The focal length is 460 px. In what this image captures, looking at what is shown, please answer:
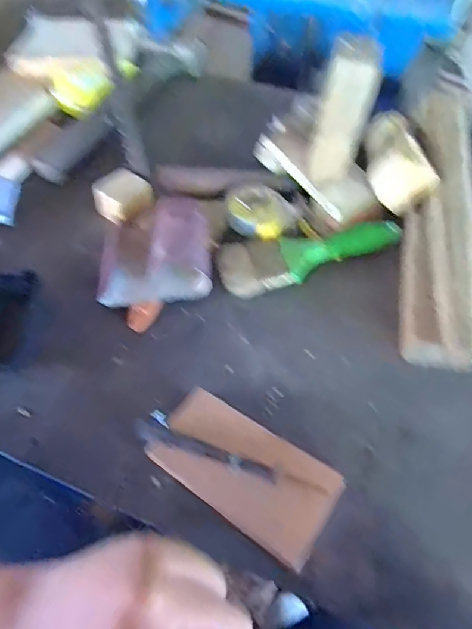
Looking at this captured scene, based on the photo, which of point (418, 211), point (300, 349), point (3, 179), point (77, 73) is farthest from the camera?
point (77, 73)

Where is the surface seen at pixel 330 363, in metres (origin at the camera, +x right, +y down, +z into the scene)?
(0.086, 0.045, 0.417)

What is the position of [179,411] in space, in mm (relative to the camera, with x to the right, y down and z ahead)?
(-45, 77, 364)

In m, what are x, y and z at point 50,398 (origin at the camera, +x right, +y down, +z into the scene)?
(-0.157, 0.071, 0.389)

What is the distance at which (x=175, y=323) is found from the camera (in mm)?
434

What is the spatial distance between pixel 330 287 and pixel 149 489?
25.6 centimetres

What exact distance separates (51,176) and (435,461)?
0.520 metres

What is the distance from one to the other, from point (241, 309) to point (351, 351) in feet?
0.363

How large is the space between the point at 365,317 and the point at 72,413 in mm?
281

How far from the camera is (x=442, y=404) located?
39.1 cm

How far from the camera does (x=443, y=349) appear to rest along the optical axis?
37.1 cm

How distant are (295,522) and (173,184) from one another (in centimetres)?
36.9

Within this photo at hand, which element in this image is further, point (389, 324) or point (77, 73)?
point (77, 73)

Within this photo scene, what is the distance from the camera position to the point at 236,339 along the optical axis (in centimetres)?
42.7

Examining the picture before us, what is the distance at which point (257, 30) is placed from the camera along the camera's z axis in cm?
86.0

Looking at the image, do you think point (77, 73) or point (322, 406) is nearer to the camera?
point (322, 406)

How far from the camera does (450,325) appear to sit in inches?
14.63

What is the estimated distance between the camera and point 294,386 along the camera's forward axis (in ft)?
1.327

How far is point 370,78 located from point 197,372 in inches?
11.99

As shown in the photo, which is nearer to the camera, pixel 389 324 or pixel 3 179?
pixel 389 324

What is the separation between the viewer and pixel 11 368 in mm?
400

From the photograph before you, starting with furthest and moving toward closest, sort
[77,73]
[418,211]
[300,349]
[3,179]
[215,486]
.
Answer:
[77,73] > [3,179] > [418,211] > [300,349] > [215,486]

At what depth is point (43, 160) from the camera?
1.883 ft
